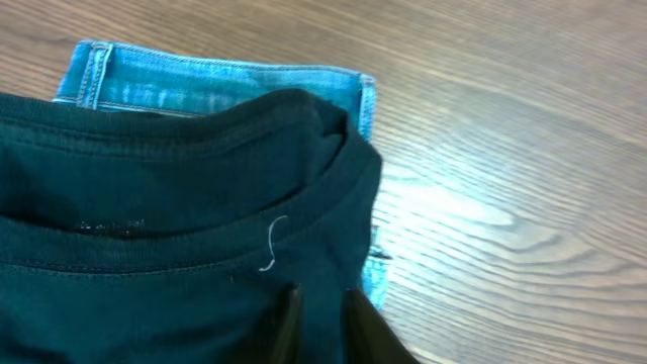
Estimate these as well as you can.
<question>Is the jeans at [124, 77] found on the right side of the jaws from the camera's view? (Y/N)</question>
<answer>N</answer>
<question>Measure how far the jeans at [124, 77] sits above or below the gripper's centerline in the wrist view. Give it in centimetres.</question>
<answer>4.5 centimetres up</answer>
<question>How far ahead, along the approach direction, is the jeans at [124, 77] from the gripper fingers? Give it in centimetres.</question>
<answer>11.9 centimetres</answer>
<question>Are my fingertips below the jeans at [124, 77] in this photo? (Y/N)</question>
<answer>Y</answer>
